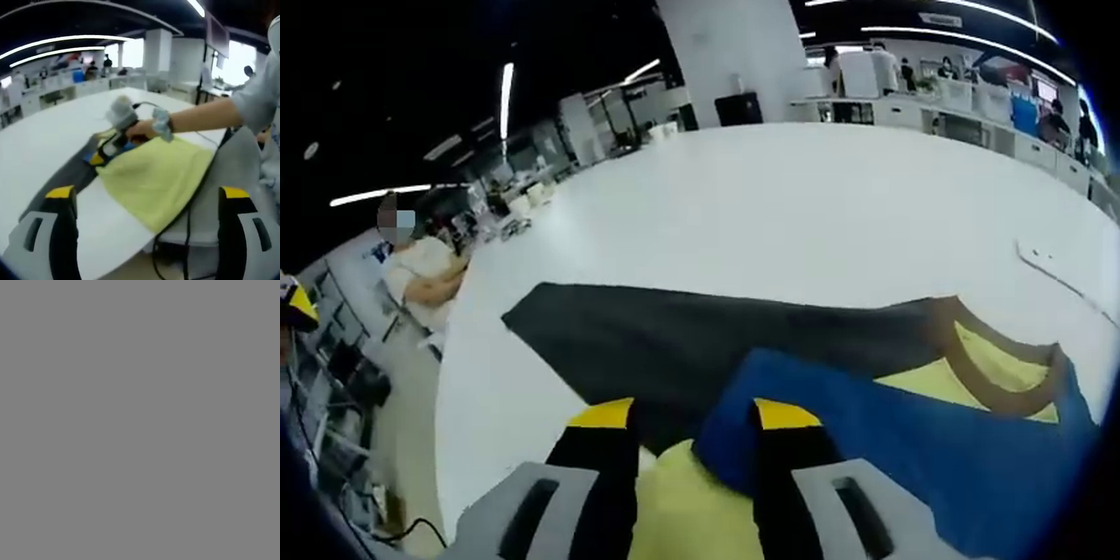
In the real scene, the point at (83, 83) and the point at (236, 77) are separated by 177.2 inches, point to point.
In this image, the depth of the point at (197, 187) is roughly 12.4 inches.
The camera's distance to the point at (71, 168) is greater than its distance to the point at (49, 188) by 3.1 inches.
The z-distance from the camera to the point at (236, 77) is 110.3 inches.
Between the point at (181, 218) and the point at (203, 165), the one that lies farther from the camera is the point at (203, 165).
Looking through the camera, the point at (83, 83) is about 83.8 inches away.
From the point at (71, 168) to the point at (197, 187) it is 15.7 inches.
